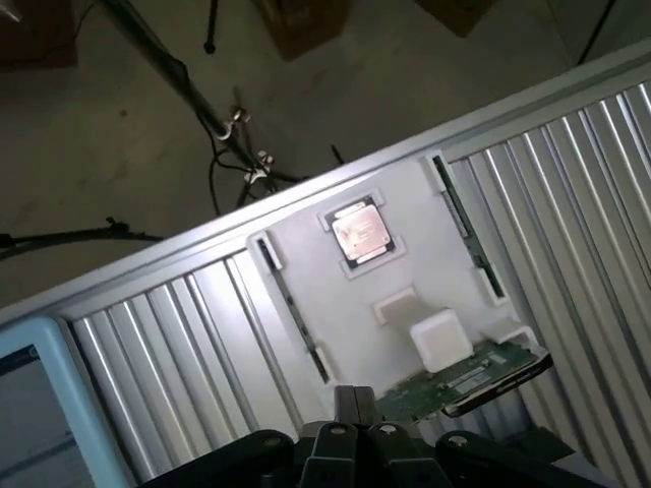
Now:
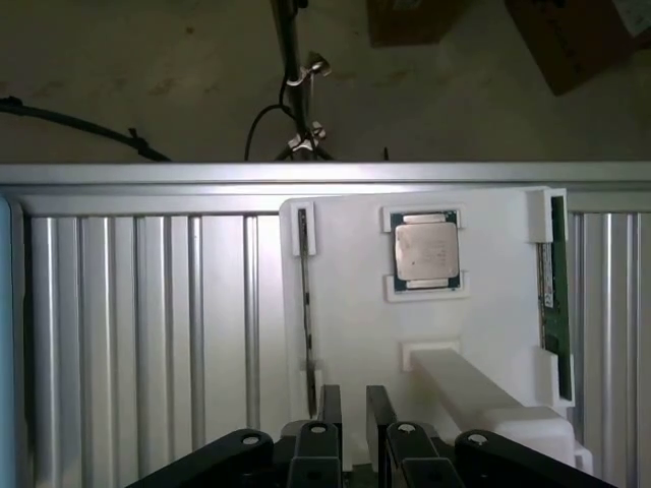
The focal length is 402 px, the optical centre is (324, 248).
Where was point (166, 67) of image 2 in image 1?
[116, 153]
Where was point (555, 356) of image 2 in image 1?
[482, 269]
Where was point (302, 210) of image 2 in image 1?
[260, 240]
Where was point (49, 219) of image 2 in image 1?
[85, 319]
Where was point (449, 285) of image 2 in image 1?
[387, 249]
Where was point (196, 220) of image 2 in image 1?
[190, 277]
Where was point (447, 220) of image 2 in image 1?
[366, 204]
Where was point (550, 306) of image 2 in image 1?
[466, 235]
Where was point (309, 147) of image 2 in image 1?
[263, 175]
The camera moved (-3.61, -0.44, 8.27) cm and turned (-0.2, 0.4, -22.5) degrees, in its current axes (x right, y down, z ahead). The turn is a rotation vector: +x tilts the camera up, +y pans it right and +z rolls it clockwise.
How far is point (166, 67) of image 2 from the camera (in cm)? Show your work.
Same point in image 1: (116, 153)
Lens distortion: small
Without the rotation = (116, 153) rotated by (0.2, -0.4, 22.5) degrees = (165, 78)
Disparity in y = 78 - 67 = 11 px
Pixels from centre = 78 - 248 = -170 px
Depth = (focal length · move down - pixels from centre · move ahead) / disparity = (402 · (-0.44) - (-170) · 8.27) / 11 = (-176.88 - (-1405.9)) / 11 = 1229.02 / 11 = 111.7 cm
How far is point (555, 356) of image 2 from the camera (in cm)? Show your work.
Same point in image 1: (482, 269)
Lens distortion: small
Without the rotation = (482, 269) rotated by (0.2, -0.4, 22.5) degrees = (459, 326)
Disparity in x = 459 - 555 = -96 px
Pixels from centre = 459 - 324 = 135 px
Depth = (focal length · move right - pixels from centre · move ahead) / disparity = (402 · (-3.61) - 135 · 8.27) / (-96) = (-1451.22 - 1116.45) / (-96) = -2567.67 / (-96) = 26.7 cm
